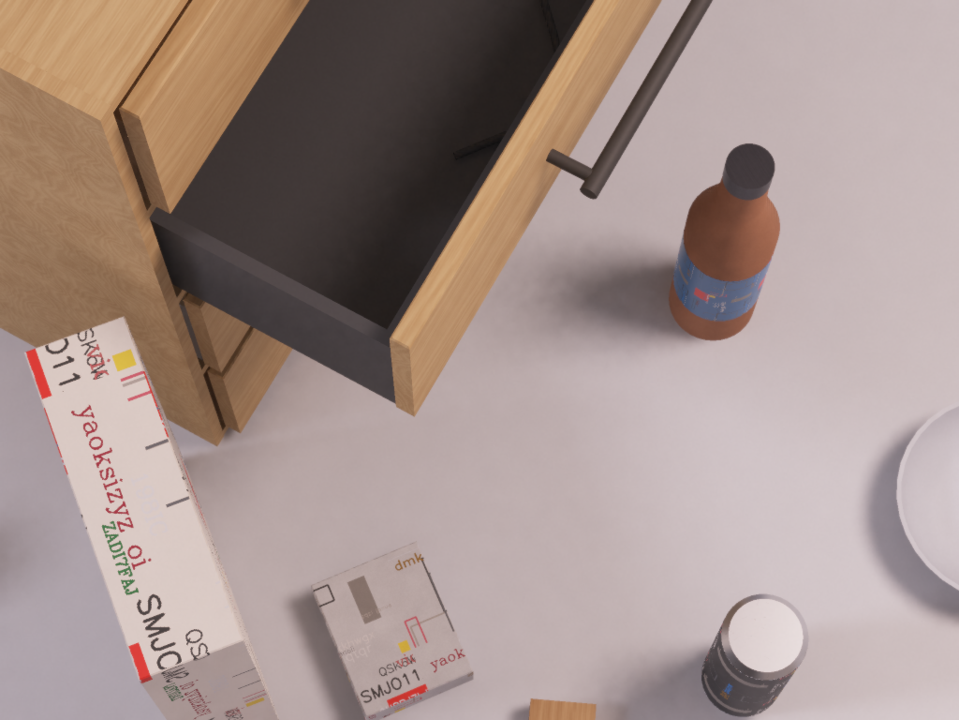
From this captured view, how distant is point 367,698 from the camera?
1.479 meters

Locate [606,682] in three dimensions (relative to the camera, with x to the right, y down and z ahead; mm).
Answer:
(84, 213, 1512)

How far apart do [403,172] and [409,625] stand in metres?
0.324

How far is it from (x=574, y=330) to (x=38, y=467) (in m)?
0.378

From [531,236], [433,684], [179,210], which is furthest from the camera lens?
[531,236]

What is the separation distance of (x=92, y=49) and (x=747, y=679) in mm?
575

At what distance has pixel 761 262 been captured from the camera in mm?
1466

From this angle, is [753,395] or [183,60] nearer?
[183,60]

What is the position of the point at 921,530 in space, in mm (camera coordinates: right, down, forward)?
(294, 113, 1530)

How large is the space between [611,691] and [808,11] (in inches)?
20.54

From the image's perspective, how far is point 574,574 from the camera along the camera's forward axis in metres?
1.536

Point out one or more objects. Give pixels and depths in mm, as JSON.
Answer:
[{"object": "bottle", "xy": [726, 247], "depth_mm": 1445}, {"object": "can", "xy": [754, 654], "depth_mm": 1383}]

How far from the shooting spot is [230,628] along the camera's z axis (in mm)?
1236

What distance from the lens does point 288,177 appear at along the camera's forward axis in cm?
133.5

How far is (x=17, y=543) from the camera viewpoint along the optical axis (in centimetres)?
154.1

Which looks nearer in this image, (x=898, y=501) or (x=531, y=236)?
(x=898, y=501)

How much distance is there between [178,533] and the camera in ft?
4.109

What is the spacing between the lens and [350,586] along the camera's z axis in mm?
1503
